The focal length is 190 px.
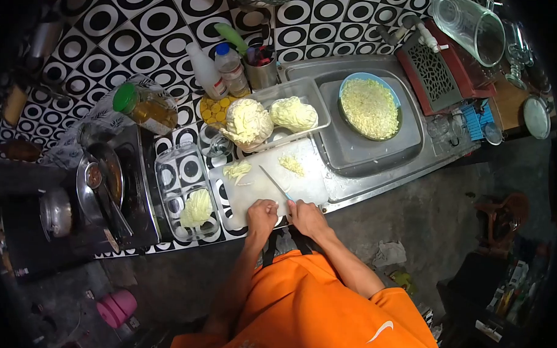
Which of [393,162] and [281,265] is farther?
[393,162]

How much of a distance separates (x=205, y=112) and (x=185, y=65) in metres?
0.180

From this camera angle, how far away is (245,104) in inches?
12.78

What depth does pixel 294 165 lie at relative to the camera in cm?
53.4

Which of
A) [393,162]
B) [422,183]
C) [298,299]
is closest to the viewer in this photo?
[298,299]

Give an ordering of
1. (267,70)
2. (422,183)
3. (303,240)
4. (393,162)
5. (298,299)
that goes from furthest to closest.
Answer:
(422,183) > (393,162) > (303,240) > (267,70) > (298,299)

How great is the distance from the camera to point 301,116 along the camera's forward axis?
0.425m

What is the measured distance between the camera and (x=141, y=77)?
0.369m

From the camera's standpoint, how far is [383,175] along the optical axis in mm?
557

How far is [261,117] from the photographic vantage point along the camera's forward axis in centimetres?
37.5

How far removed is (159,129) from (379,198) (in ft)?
4.771

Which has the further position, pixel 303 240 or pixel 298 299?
pixel 303 240

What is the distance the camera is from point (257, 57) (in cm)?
43.0

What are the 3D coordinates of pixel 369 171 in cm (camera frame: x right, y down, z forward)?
(32.5, -1.1, 61.7)

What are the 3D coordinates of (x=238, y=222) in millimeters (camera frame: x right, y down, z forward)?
(-121, 148, 552)

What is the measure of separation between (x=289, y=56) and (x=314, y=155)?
0.342 metres

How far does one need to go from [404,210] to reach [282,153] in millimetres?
1376

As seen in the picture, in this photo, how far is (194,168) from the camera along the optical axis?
559 millimetres

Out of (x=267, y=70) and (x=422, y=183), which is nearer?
(x=267, y=70)

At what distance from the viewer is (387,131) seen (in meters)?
0.445

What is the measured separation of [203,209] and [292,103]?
391 mm

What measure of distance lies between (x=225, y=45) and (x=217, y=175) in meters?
0.375

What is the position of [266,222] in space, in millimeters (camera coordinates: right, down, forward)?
(-30, 120, 456)
